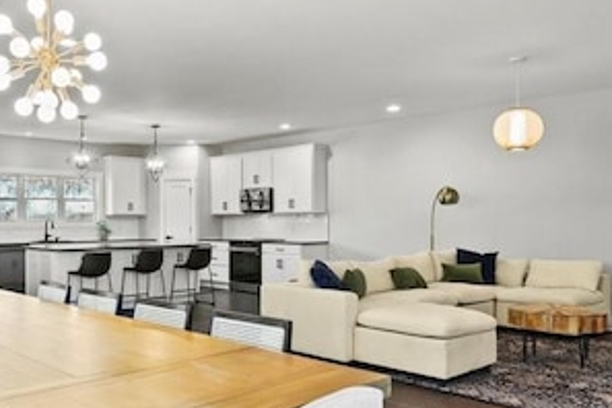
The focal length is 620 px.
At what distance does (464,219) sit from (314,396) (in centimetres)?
677

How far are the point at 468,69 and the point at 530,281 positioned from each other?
2.64 metres

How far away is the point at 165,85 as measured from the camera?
6.13 m

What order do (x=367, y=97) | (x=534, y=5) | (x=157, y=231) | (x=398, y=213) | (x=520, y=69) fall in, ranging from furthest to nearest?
1. (x=157, y=231)
2. (x=398, y=213)
3. (x=367, y=97)
4. (x=520, y=69)
5. (x=534, y=5)

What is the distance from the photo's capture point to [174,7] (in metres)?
3.94

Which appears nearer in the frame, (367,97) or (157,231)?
(367,97)

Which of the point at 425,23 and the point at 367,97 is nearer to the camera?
the point at 425,23

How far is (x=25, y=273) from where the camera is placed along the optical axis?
8393 mm

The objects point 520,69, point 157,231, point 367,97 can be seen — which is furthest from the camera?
point 157,231

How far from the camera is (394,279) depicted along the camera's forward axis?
660cm

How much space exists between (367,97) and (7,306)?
15.9 ft

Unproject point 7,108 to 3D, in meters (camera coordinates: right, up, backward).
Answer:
(-3.60, 1.16, -7.02)

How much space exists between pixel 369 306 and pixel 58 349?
3502 millimetres

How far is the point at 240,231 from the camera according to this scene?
10813mm

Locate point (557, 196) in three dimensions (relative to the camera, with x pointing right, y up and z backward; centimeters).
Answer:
(277, 7, -756)

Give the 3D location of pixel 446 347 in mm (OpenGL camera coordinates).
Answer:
(964, -1025, -4615)

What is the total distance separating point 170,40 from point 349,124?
4.78m

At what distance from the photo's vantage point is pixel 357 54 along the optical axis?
5.34 meters

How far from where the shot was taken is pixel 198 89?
252 inches

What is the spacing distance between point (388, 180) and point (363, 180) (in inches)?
16.2

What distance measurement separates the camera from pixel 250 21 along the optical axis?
4331 millimetres

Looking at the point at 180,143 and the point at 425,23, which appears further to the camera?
the point at 180,143

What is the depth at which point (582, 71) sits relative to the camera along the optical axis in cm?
626
